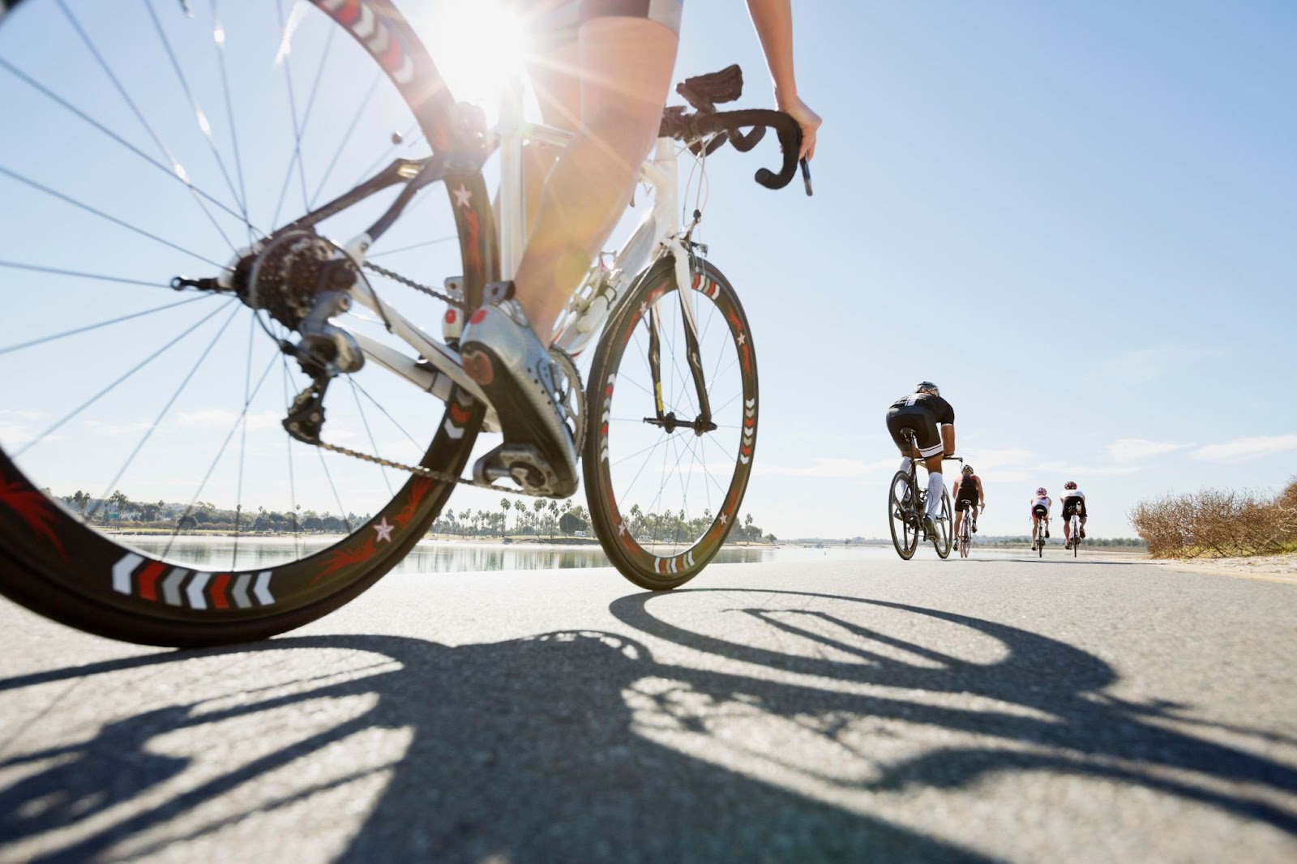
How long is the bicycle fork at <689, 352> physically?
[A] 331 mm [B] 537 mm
A

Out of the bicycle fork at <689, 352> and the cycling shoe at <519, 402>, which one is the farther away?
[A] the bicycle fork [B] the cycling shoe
A

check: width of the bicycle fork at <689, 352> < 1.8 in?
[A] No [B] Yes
A

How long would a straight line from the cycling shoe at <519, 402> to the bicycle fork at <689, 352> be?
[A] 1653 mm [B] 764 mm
B

